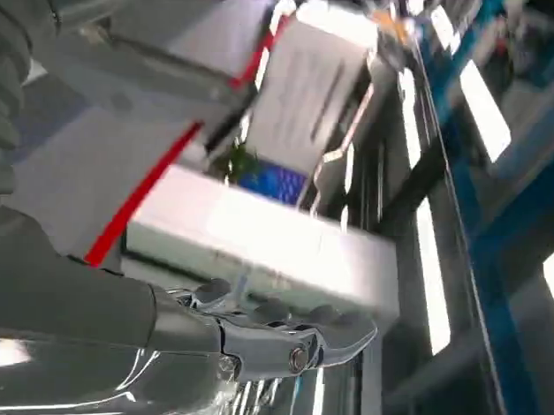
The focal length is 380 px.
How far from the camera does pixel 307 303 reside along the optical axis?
3.864 m

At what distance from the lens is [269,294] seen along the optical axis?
390.7cm

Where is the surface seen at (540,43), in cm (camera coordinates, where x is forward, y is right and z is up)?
(198.8, 137.4, 85.6)

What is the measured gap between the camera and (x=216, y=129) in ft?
5.210

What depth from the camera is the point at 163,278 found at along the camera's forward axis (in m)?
4.121

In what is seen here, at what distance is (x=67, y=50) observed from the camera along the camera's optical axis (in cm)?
150.5

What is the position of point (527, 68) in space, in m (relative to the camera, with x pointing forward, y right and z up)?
(2.084, 1.372, 0.762)

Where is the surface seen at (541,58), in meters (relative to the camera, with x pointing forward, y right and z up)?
(2.019, 1.399, 0.790)

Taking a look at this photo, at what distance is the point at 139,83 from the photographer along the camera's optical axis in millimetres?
1524

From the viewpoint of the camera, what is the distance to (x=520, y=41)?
202.7cm

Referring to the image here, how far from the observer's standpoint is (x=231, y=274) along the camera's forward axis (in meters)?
3.805

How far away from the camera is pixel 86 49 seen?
1534mm
